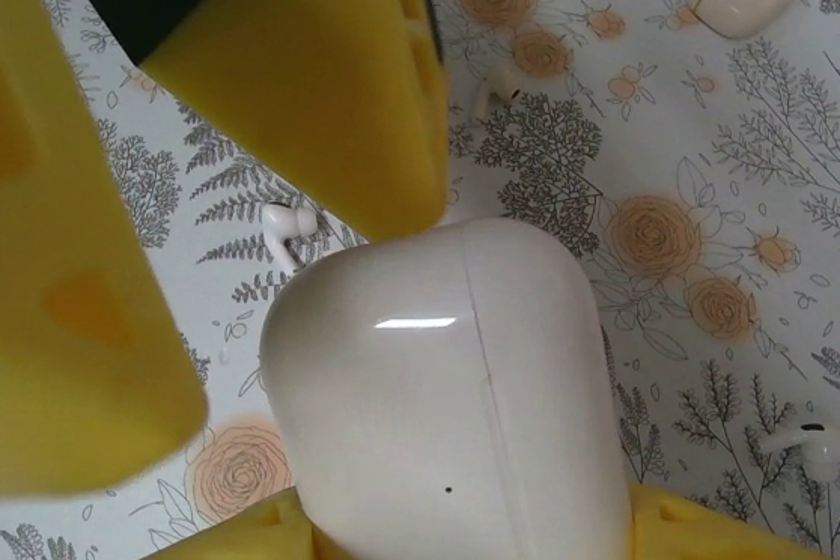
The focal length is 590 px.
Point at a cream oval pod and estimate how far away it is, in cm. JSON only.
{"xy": [435, 366], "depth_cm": 6.8}
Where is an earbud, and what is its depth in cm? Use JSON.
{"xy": [824, 444], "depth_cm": 21.8}
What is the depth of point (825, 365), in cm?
24.4
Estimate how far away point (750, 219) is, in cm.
26.4
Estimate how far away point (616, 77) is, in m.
0.285
